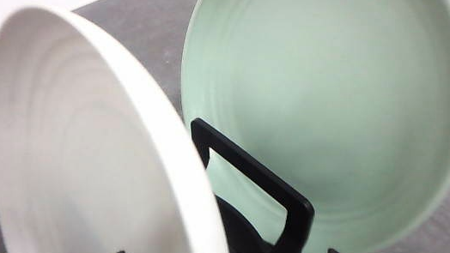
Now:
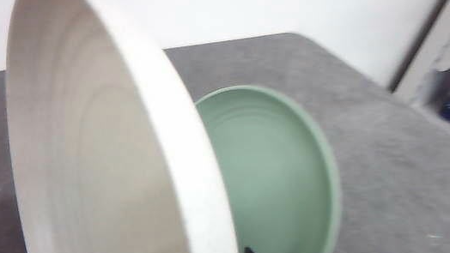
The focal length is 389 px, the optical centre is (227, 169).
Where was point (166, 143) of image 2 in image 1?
moved
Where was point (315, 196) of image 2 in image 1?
[422, 50]
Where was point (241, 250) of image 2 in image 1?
[320, 167]
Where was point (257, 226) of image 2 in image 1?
[336, 127]
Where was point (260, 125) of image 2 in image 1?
out of view
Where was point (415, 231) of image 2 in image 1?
out of view
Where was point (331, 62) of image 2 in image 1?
out of view
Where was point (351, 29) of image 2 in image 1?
out of view
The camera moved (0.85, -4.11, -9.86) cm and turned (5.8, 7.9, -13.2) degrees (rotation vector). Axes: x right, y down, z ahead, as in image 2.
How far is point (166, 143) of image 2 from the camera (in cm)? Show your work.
Match in image 1: it moved, so can't triangulate
Depth ~ 7.3 cm
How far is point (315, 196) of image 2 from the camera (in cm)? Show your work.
Match in image 1: (422, 50)
Lens distortion: small
With the camera's turn undone = (422, 50) rotated by (-5.8, -7.9, 13.2) degrees = (372, 135)
Disparity in y = 135 - 196 = -61 px
Pixels from centre = 135 - 169 = -34 px
Depth = (focal length * move down - pixels from centre * move ahead) / disparity = (389 * (-4.11) - (-34) * (-9.86)) / (-61) = (-1598.79 - 335.24) / (-61) = -1934.03 / (-61) = 31.7 cm
